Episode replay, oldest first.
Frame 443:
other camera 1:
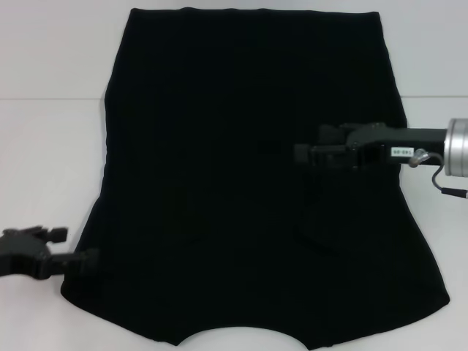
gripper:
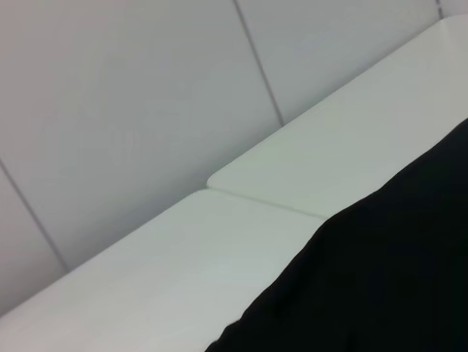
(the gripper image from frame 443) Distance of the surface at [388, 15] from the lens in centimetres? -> Its depth is about 98.8cm.
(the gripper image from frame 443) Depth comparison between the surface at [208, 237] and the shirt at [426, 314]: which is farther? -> Probably the surface at [208, 237].
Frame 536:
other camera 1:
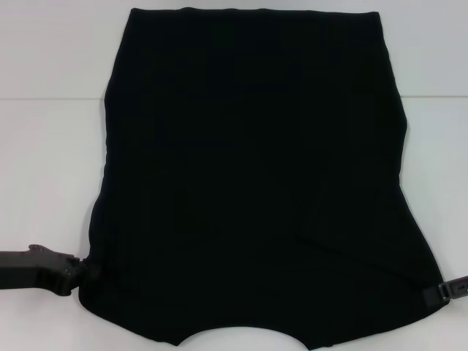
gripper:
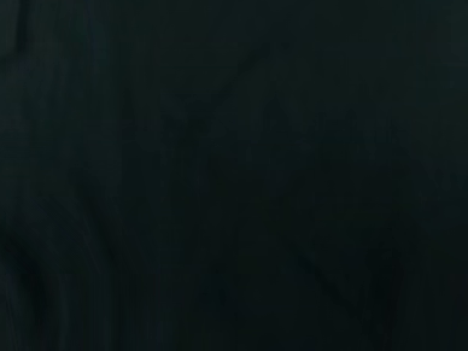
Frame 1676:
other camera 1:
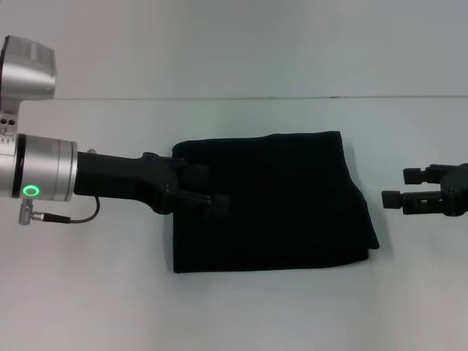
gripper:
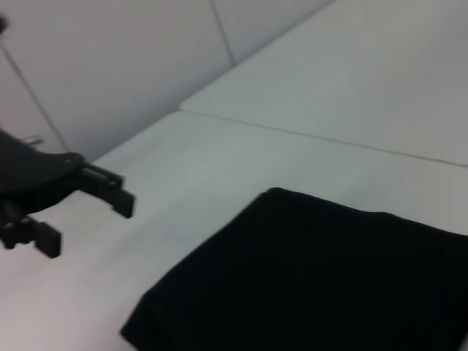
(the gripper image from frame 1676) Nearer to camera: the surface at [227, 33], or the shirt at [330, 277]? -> The shirt at [330, 277] is in front.
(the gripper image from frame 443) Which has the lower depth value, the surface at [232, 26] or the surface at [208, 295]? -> Should be the surface at [208, 295].
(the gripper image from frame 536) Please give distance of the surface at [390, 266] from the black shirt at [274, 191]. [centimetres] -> About 5.8cm apart.
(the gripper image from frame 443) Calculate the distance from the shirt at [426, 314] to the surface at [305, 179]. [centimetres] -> My estimate is 30.8cm.
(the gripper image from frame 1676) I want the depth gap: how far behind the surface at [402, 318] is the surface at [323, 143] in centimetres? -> Close to 26.1cm.
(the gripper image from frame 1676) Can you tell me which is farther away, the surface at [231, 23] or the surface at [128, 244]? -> My answer is the surface at [231, 23].
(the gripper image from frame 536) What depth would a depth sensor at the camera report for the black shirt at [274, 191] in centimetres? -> About 29.9cm from the camera.
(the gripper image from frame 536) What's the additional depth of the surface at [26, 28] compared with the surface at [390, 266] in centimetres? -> 12.6cm more distance.
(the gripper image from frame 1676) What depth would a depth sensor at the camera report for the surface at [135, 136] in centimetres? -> Around 85.0cm.
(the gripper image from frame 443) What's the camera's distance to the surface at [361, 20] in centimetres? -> Roughly 96.4cm.
